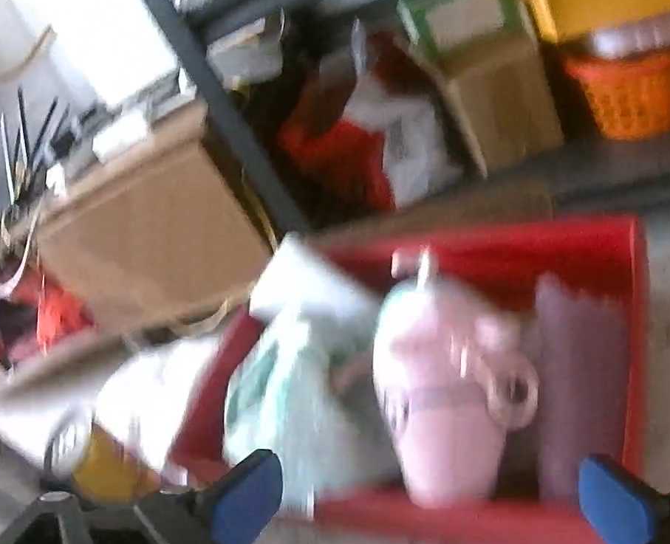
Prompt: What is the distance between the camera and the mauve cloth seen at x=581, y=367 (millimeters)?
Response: 239mm

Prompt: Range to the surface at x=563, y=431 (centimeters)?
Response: 22.3cm

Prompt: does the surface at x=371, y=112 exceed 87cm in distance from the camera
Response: no

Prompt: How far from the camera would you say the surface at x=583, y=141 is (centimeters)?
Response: 68.1cm

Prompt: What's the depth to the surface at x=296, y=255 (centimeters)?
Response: 39.2cm

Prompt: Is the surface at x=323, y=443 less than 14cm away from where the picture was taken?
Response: no

